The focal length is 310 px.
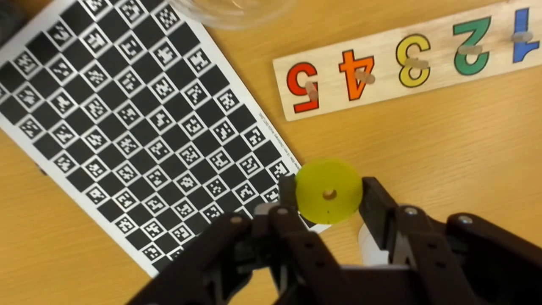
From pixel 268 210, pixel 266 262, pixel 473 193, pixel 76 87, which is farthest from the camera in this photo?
pixel 473 193

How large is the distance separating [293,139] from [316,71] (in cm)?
6.7

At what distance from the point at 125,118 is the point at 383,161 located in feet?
0.790

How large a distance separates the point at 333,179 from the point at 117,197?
0.237 m

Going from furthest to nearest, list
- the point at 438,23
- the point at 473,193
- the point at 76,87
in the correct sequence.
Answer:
1. the point at 473,193
2. the point at 76,87
3. the point at 438,23

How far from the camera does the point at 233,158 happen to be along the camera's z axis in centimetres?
29.0

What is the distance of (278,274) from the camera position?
0.113m

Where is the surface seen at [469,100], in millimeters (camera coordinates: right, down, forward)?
(174, -47, 273)

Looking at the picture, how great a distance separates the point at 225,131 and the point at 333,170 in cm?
15.1

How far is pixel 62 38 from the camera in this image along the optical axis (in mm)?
254

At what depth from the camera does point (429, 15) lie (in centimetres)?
24.9

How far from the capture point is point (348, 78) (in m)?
0.258

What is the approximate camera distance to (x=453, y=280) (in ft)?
0.265

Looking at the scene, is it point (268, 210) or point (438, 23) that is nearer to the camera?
point (268, 210)

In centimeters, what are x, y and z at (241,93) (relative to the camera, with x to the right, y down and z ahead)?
(-2.7, -5.3, 27.1)

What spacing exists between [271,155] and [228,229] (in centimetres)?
18.1

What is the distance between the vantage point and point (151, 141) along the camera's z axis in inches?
11.19

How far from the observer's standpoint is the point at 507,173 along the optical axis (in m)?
0.297

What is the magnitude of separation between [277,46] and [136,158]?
0.163 m

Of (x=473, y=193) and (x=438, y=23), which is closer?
(x=438, y=23)

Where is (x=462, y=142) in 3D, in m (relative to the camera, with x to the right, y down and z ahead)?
(0.176, -0.011, 0.288)

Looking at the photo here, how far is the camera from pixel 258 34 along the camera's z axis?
0.259 metres

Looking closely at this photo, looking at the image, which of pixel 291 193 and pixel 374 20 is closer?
pixel 291 193
